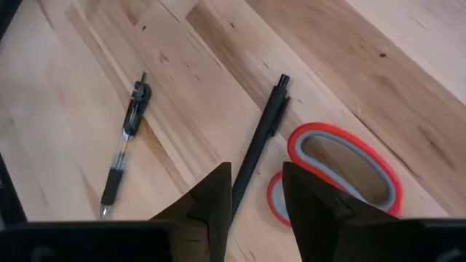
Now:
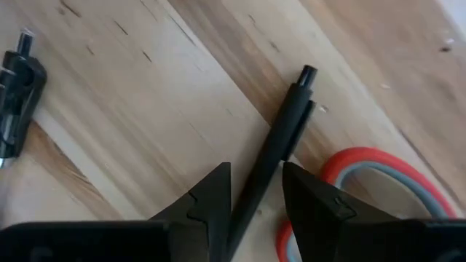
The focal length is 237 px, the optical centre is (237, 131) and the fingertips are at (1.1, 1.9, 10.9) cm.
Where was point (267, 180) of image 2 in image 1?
[261, 150]
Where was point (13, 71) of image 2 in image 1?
[138, 91]
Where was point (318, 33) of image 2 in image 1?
[293, 55]
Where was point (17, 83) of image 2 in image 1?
[138, 96]
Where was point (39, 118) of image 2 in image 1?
[146, 116]
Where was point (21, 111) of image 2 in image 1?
[139, 111]
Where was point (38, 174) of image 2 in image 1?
[143, 147]
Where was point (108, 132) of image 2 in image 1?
[178, 123]
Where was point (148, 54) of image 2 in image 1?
[199, 76]
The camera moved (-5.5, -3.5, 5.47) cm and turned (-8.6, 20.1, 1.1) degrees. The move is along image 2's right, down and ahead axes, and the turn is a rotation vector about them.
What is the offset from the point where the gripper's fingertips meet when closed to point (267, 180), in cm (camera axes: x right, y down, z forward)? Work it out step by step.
In image 1: (261, 150)
Lens distortion: small
Without the rotation = (261, 150) rotated by (8.6, -20.1, -1.1) degrees = (176, 114)
Shift in x = 176 - 267 = -91 px
Pixels from centre = 176 - 237 = -61 px
Depth = (focal length × move right - pixels from centre × move ahead) / shift = (237 × (-5.5) - (-61) × 5.47) / (-91) = (-1303.5 - (-333.67)) / (-91) = -969.83 / (-91) = 10.7 cm
Right of the camera = (x - centre x) × depth / focal length = (267 - 237) × 10.7 / 237 = 1.4 cm
Down from the camera = (y - centre y) × depth / focal length = (180 - 131) × 10.7 / 237 = 2.2 cm
Offset = (right, down, depth) - fingertips = (1.4, 2.2, 10.7) - (1.1, 1.9, 10.9) = (0.3, 0.3, -0.2) cm
Between the fingers? yes
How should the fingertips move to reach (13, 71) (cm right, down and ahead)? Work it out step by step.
In image 1: (138, 91)
Lens distortion: small
Without the rotation = (138, 91) rotated by (8.6, -20.1, -1.1) degrees = (8, 40)
Shift in y = 40 - 71 = -31 px
Pixels from centre = 40 - 131 = -91 px
Depth = (focal length × move down - pixels from centre × move ahead) / shift = (237 × (-3.5) - (-91) × 5.47) / (-31) = (-829.5 - (-497.77)) / (-31) = -331.73 / (-31) = 10.7 cm
Right of the camera ≈ -10.3 cm
Down from the camera ≈ -2.8 cm
Offset = (right, down, depth) - fingertips = (-10.3, -2.8, 10.7) - (1.1, 1.9, 10.9) = (-11.4, -4.7, -0.2) cm
Between the fingers? no
